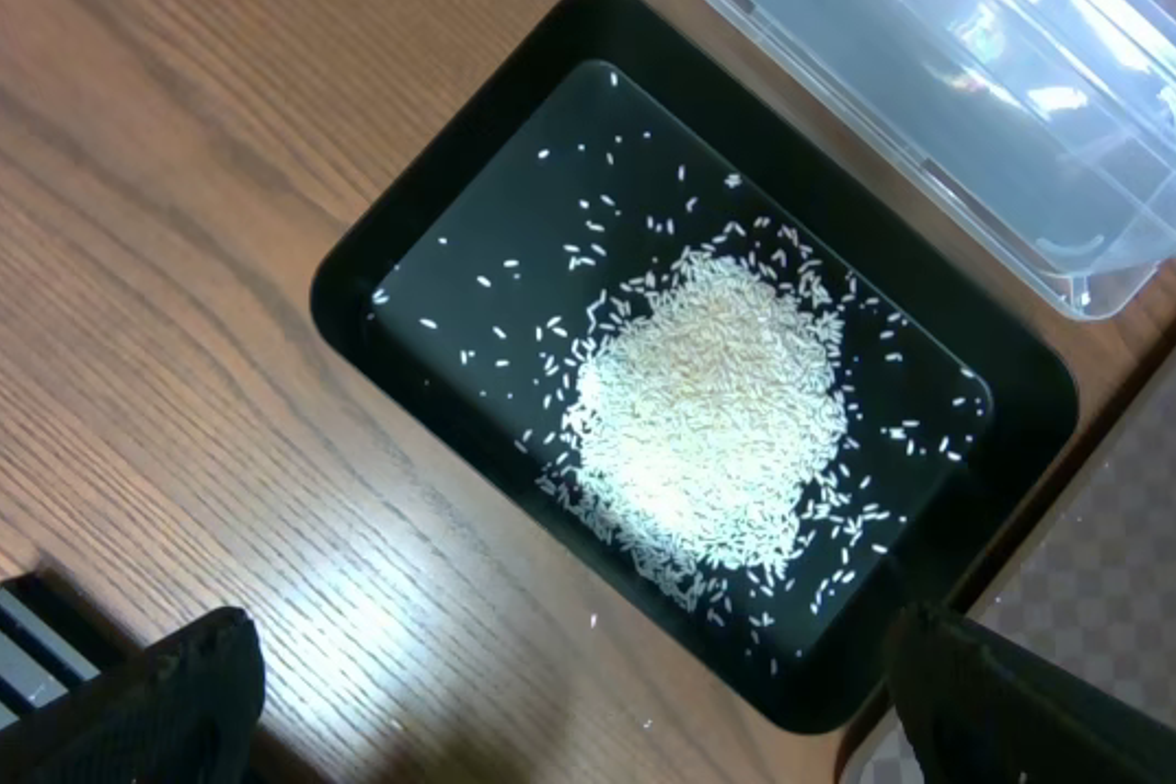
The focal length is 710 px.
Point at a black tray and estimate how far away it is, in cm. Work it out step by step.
Location: (605, 84)
Endpoints: (440, 134), (959, 575)
Apparent size = √((959 − 440)² + (575 − 134)²) = 681 px
Real size ≈ 28.0 cm
Distance = focal length × real size / apparent size = 710 × 28.0 / 681 = 29.2 cm
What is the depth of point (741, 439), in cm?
31.3
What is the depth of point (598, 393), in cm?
31.2
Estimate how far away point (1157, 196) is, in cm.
25.1
